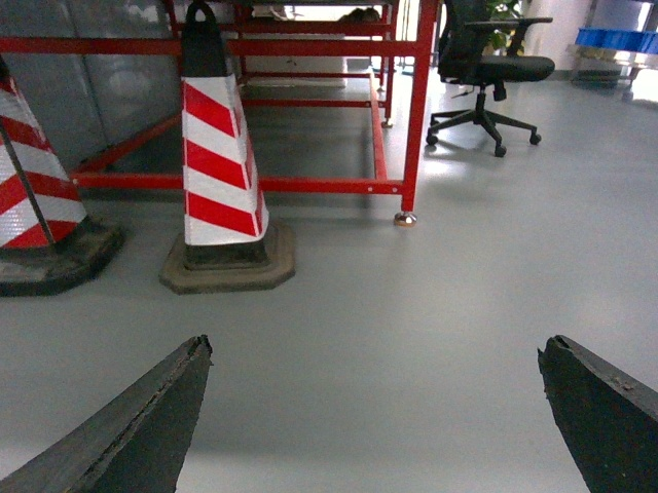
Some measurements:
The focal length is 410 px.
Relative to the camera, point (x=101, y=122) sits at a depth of 1833 mm.
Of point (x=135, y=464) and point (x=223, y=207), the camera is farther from point (x=223, y=207).
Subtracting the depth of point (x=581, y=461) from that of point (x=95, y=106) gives 1704 mm.
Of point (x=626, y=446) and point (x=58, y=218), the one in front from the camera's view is point (x=626, y=446).
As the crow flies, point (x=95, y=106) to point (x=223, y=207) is 1178 mm.
